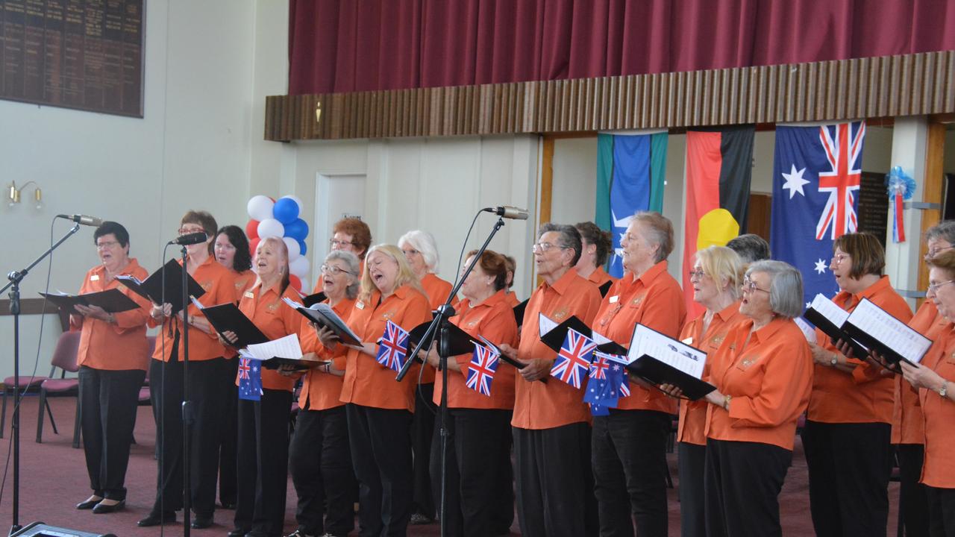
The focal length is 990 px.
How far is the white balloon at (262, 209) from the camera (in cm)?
896.9
